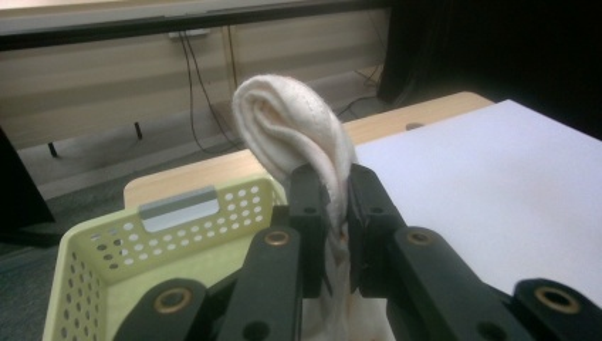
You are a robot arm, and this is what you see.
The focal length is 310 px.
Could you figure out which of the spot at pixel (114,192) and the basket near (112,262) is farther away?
the spot at pixel (114,192)

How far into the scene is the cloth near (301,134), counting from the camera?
11.2 cm

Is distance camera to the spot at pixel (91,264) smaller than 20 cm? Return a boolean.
false

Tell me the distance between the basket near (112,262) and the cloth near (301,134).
30.9 cm

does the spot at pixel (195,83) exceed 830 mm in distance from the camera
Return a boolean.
true

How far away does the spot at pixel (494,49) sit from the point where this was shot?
114.2 cm

